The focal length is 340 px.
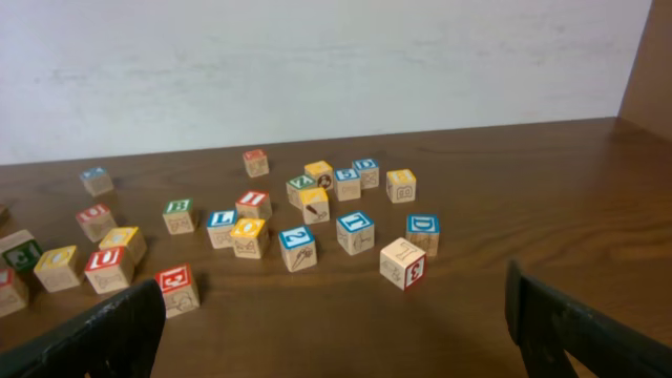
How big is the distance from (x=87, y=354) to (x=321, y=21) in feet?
1.789

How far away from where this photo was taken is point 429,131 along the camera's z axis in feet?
2.027

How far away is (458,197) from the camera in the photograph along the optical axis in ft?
1.417

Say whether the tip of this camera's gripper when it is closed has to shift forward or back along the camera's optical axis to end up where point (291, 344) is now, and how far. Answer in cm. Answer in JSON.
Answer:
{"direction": "forward", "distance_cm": 17.5}

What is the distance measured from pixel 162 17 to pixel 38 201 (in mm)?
327

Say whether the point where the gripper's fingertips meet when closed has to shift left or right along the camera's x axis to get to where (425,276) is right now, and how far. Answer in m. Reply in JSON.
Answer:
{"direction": "right", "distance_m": 0.088}

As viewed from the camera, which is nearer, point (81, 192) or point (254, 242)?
point (254, 242)

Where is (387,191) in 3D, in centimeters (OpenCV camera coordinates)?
(7.2, 0.5, 44.3)

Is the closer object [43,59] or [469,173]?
[469,173]

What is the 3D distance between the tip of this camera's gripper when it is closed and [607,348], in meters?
0.061

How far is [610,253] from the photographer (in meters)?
0.332

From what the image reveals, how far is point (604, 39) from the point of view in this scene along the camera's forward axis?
22.27 inches

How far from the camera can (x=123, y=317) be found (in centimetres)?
7.5

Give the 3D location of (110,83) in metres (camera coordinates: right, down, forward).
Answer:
(-0.363, -0.170, 0.552)

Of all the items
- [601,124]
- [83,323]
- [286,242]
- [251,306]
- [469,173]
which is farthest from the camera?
[601,124]

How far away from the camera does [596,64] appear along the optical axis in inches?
23.01

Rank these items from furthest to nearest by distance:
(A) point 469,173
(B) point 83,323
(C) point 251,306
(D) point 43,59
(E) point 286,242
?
1. (D) point 43,59
2. (A) point 469,173
3. (E) point 286,242
4. (C) point 251,306
5. (B) point 83,323

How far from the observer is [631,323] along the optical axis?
0.266 metres

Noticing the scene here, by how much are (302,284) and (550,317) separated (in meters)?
0.265

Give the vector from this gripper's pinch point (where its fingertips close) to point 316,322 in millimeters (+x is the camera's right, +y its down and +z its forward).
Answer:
(-13, 79, 191)

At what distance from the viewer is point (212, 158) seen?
1.910ft

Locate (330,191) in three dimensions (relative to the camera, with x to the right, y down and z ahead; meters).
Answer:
(-0.003, 0.005, 0.459)

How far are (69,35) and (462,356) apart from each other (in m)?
0.666

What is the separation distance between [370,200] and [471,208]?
0.124 meters

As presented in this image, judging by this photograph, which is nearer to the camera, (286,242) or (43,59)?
(286,242)

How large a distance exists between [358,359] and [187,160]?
1.497ft

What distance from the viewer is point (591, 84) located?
602 mm
